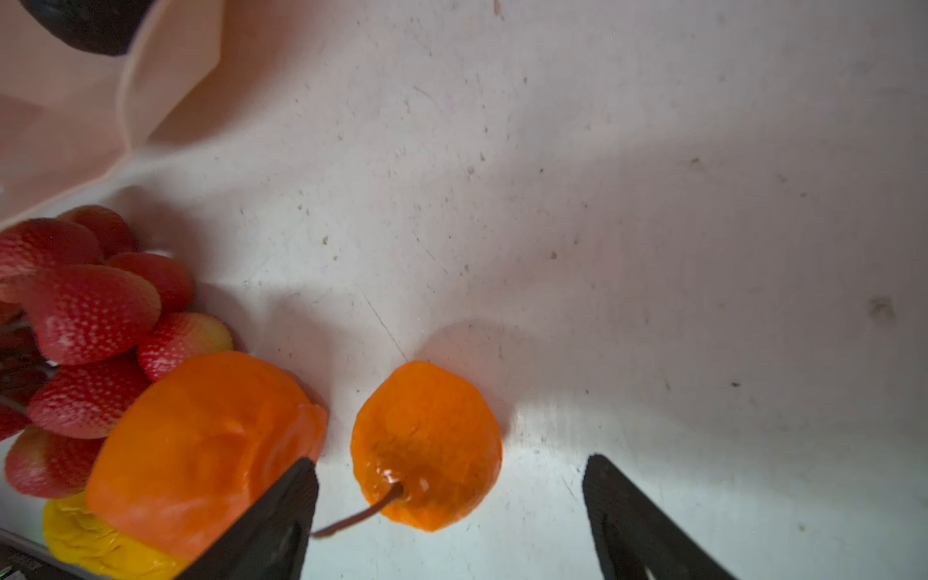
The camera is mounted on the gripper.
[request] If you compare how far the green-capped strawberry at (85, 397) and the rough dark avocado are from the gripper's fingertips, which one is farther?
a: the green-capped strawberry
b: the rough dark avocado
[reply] b
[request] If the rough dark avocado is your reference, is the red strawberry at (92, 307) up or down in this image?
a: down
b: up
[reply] a
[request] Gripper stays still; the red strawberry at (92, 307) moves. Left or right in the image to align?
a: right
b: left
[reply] a
